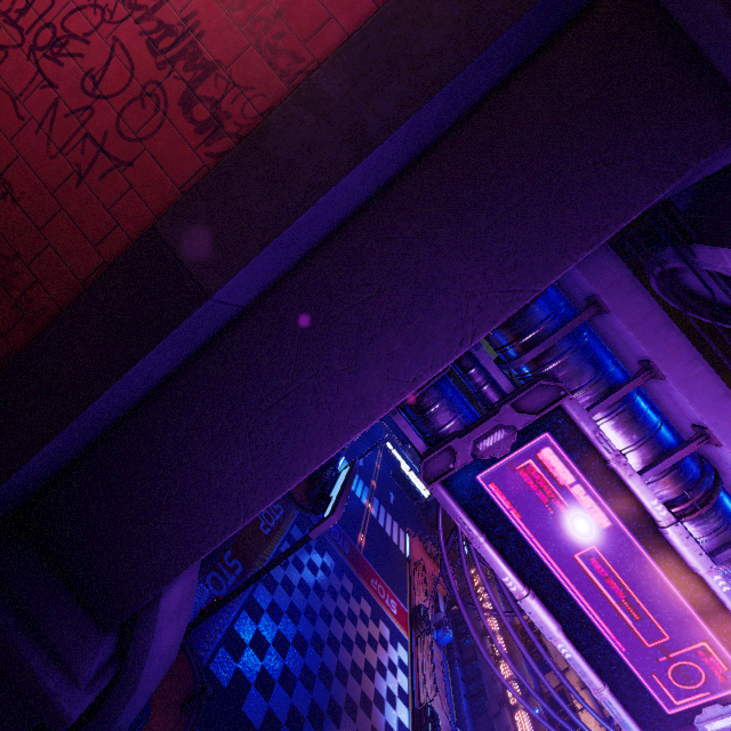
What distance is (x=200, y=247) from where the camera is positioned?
4762mm

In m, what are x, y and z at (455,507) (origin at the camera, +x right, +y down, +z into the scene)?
(1.70, 2.70, 6.95)

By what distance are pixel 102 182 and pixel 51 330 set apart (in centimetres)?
221

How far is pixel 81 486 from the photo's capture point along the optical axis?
21.2ft

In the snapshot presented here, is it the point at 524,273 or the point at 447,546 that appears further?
the point at 447,546

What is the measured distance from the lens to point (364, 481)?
125 feet

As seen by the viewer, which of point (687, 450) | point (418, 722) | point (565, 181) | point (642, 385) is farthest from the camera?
point (418, 722)

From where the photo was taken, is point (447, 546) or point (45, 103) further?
point (447, 546)

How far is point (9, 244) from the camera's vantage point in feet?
17.7

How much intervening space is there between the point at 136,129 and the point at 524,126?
18.2 ft

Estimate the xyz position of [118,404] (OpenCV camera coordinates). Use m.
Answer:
(-3.84, 0.61, 5.67)

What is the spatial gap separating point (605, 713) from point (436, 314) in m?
23.8

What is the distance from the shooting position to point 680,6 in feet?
16.4

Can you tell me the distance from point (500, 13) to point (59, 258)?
21.7 feet

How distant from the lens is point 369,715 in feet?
56.0

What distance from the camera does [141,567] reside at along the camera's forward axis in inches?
253

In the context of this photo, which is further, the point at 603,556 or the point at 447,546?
the point at 447,546

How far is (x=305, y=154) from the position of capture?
4.55 metres

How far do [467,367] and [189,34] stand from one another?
747 cm

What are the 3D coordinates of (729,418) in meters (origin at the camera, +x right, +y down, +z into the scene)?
(6.31, 0.92, 6.34)

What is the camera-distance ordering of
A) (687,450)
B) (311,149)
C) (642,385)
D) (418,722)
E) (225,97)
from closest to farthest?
1. (311,149)
2. (225,97)
3. (687,450)
4. (642,385)
5. (418,722)

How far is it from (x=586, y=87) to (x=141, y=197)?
6.54 meters

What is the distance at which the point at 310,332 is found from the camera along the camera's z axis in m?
5.88
